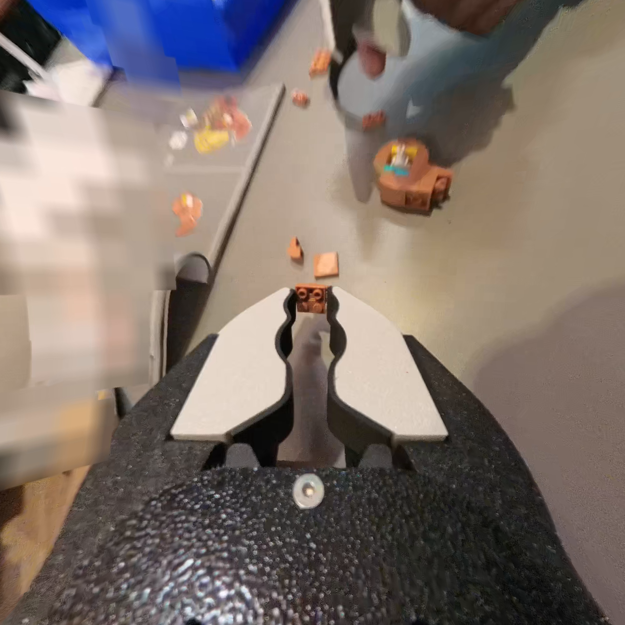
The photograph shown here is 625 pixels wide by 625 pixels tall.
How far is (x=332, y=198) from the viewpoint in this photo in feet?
0.617

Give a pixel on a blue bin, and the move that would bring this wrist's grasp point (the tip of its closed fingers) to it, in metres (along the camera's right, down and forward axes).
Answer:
[189,37], offset (-0.116, -0.251, 0.106)

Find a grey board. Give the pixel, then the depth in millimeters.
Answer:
[257,148], 218 millimeters

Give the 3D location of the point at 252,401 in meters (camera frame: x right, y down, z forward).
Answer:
(-0.016, 0.024, 0.070)

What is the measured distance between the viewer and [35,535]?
17.0 cm

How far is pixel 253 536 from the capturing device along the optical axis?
4.3 centimetres

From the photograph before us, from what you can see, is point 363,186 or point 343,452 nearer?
point 343,452

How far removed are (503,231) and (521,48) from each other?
143 mm

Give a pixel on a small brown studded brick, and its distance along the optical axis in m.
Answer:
(311, 298), 0.139 m

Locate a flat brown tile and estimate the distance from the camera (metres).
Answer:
[326,265], 0.170 metres

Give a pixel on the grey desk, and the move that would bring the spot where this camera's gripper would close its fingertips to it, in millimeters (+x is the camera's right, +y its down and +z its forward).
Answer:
(473, 304), offset (88, 6, -2)

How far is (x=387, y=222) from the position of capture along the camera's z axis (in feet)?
0.559

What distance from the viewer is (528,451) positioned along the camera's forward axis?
0.384ft

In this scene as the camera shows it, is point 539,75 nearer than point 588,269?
No

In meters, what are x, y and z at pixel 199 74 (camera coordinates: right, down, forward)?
(-0.123, -0.260, 0.285)

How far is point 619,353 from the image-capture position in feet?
0.387

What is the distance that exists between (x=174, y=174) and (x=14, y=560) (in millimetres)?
302

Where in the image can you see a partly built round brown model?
[409,177]

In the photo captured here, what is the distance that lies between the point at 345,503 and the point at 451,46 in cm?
29.7

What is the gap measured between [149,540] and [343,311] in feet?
0.275

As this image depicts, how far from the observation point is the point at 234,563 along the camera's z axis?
41mm

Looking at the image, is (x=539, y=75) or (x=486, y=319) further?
(x=539, y=75)

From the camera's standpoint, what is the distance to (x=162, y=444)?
0.060 m
